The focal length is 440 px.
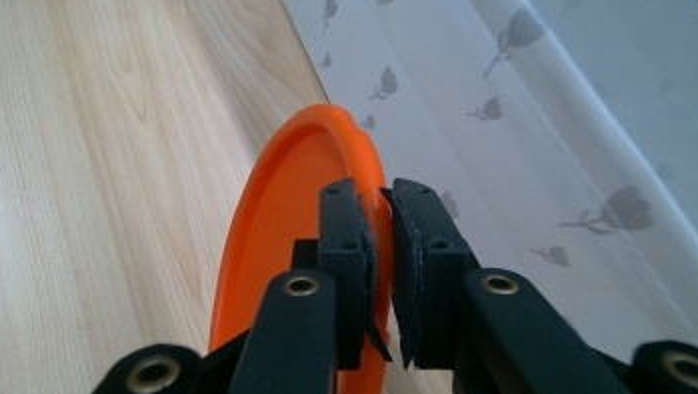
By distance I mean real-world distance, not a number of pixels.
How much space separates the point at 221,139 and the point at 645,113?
15.58 inches

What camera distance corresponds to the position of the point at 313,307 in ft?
0.223

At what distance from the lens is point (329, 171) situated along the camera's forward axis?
0.621ft

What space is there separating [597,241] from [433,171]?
0.110 m

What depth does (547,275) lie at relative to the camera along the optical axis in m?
0.224

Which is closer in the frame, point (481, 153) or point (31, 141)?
point (481, 153)

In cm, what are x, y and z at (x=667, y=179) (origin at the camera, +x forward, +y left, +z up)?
(41.9, -30.4, 1.7)

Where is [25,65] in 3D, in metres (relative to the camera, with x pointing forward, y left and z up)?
(0.314, 0.242, 0.099)

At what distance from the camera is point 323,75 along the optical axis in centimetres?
38.1

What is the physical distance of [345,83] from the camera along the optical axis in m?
0.352

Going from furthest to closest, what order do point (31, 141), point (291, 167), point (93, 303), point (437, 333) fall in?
point (31, 141) → point (93, 303) → point (291, 167) → point (437, 333)

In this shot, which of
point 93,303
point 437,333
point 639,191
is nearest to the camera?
point 437,333

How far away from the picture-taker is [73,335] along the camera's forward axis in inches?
10.01

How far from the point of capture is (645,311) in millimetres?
186

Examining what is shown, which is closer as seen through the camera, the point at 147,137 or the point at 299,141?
the point at 299,141

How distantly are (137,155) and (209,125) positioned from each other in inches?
2.32

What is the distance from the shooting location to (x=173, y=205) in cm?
30.5

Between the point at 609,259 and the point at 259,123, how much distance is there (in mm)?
265

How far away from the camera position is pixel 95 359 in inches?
9.96

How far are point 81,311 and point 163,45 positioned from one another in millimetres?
221

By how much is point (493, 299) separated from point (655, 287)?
0.152m

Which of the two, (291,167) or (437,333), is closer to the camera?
(437,333)

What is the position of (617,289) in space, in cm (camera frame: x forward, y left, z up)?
(19.4, -11.8, -4.0)
